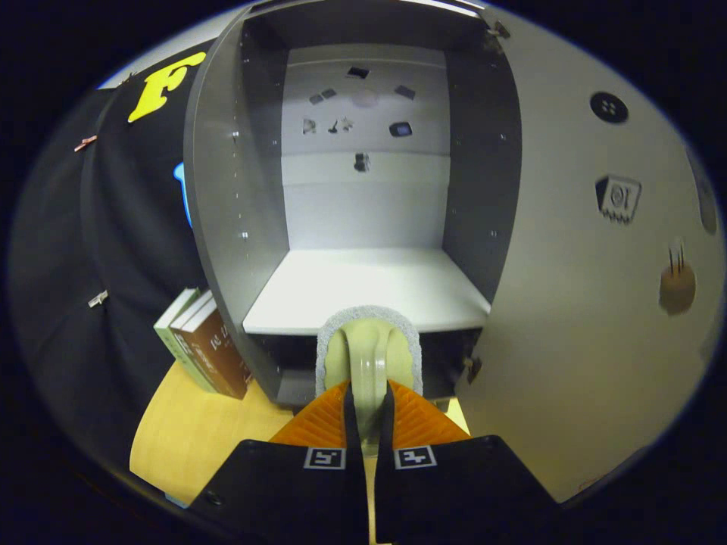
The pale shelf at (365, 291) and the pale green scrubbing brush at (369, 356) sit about 258 mm from each other.
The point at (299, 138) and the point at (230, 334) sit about 433 mm from each other.
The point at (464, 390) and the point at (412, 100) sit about 648 mm from each other.
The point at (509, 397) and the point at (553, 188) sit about 273 mm from each other.
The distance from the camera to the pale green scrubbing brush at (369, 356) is 133 mm.
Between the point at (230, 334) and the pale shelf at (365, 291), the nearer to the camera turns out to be the point at (230, 334).
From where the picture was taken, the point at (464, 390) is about 352 mm away.
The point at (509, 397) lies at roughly 230 mm from the camera.
